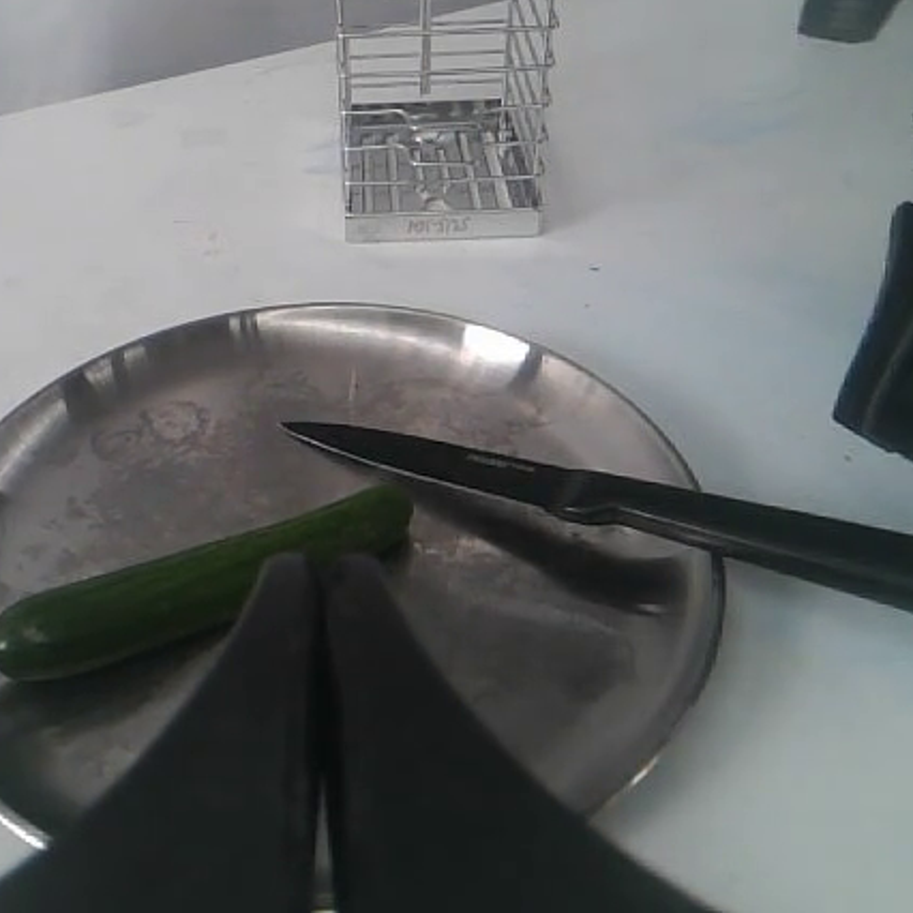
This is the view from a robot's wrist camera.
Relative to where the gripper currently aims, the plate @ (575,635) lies 3.0 inches to the right and 4.5 inches down.
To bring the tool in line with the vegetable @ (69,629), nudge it left.
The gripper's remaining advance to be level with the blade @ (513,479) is 8.2 inches.
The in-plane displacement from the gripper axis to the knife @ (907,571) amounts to 5.9 inches to the right and 2.9 inches down.
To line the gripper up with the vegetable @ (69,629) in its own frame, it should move 2.7 inches to the left and 4.2 inches down.
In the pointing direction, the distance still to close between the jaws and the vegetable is 5.9 inches.
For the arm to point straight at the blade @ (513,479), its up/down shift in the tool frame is 3.5 inches down.
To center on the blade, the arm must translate right.
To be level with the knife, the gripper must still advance 5.2 inches.
